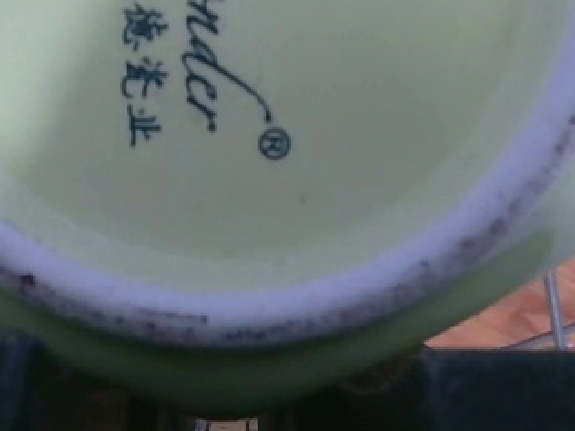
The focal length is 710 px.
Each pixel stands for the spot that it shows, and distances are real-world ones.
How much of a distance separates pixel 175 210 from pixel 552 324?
0.280 metres

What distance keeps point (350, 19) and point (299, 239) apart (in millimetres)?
21

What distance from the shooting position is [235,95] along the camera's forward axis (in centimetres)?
6.5

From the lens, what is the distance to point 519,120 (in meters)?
0.066

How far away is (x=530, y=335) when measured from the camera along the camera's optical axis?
1.071ft

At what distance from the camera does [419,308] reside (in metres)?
0.070

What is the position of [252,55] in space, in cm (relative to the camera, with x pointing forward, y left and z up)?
(6.4, 0.3, 1.5)

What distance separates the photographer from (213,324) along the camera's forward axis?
0.064 meters

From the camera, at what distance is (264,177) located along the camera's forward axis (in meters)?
0.066

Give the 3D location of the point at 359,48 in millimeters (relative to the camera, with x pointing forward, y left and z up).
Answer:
(65, -7, 15)

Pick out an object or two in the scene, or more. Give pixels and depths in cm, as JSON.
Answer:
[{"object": "pale cream-yellow mug", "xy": [222, 4], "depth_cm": 6.3}]

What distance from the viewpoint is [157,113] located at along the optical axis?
2.53 inches

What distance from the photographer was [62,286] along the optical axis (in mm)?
63

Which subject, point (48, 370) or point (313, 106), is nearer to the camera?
point (48, 370)

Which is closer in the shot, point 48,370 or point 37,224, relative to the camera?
point 48,370
